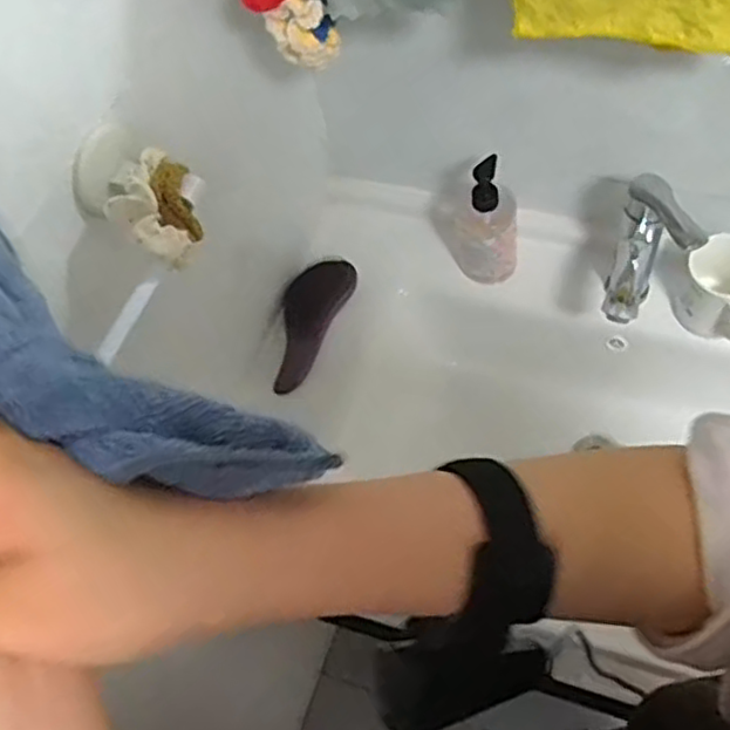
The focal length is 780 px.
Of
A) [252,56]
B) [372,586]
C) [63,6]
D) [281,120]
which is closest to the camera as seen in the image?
[372,586]

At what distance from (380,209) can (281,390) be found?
27.1 centimetres

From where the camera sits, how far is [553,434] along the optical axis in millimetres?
1007

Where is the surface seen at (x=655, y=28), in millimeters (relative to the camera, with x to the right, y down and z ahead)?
(225, -260, 563)

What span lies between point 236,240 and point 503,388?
15.14 inches

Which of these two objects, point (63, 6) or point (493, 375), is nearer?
point (63, 6)

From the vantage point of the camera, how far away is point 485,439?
1011mm

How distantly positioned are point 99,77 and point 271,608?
455 millimetres

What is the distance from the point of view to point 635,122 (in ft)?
2.573

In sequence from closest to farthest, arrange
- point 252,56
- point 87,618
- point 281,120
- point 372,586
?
point 87,618
point 372,586
point 252,56
point 281,120

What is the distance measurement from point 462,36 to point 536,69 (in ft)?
0.292

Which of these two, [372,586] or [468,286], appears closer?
[372,586]

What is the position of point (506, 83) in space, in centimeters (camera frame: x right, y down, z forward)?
(15.8, -31.3, 83.2)

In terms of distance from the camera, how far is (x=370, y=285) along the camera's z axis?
97.4cm

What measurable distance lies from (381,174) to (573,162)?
0.831 ft

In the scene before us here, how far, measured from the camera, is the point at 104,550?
0.266 m

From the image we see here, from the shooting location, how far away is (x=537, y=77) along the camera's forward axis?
2.641 ft

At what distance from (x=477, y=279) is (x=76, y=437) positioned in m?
0.729

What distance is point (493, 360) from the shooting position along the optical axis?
100.1 cm

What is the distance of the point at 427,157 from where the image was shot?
0.953 metres

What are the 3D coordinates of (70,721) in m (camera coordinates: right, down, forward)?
(-0.100, 0.121, 0.297)

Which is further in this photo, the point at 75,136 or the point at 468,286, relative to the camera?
the point at 468,286

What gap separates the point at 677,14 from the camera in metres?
0.547
